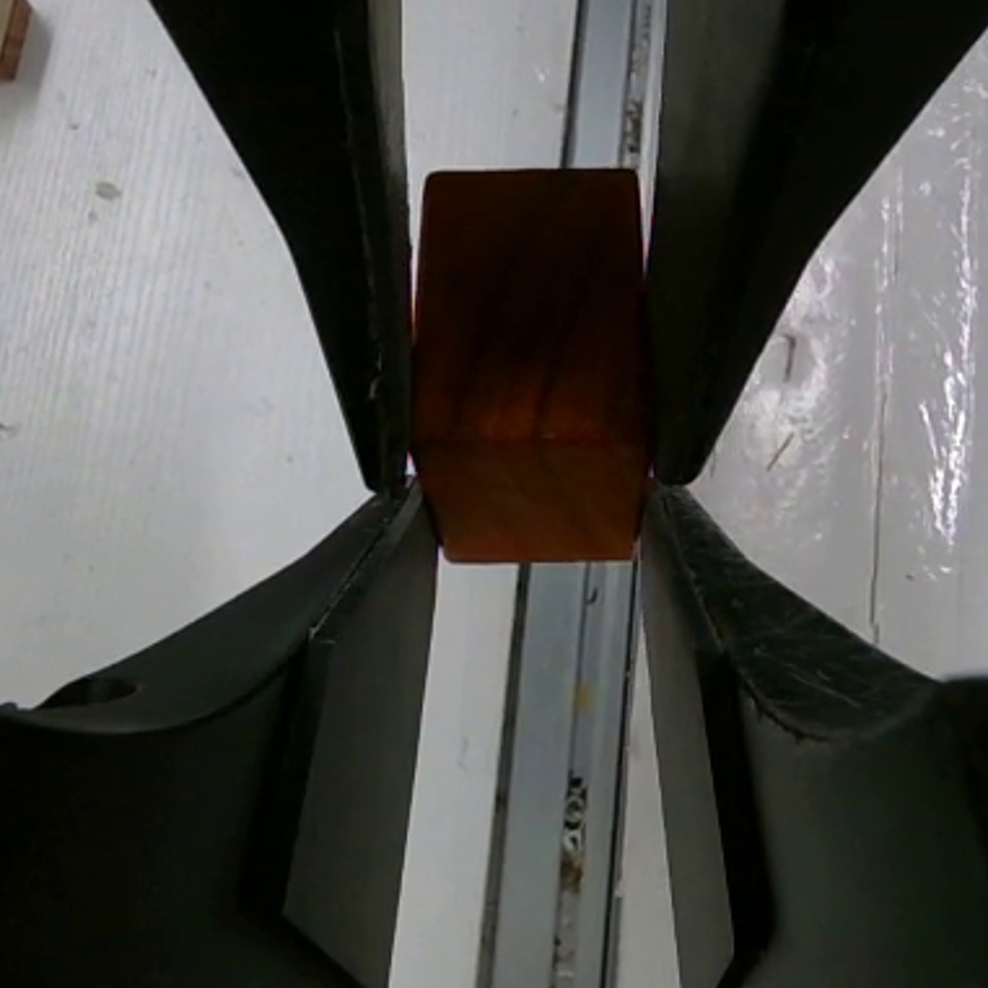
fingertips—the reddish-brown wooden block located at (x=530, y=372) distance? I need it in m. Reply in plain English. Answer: I estimate 0.029 m.
